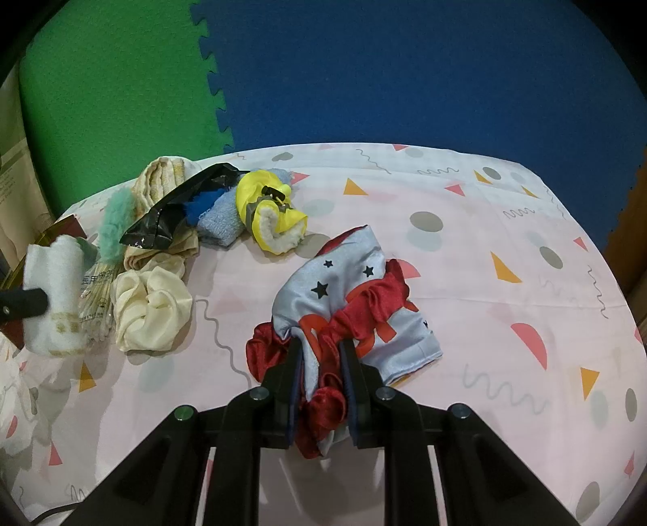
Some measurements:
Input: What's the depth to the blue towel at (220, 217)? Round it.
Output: 19 cm.
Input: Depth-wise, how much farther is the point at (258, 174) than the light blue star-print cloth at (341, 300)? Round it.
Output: 7 cm.
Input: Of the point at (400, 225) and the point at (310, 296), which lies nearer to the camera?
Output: The point at (310, 296).
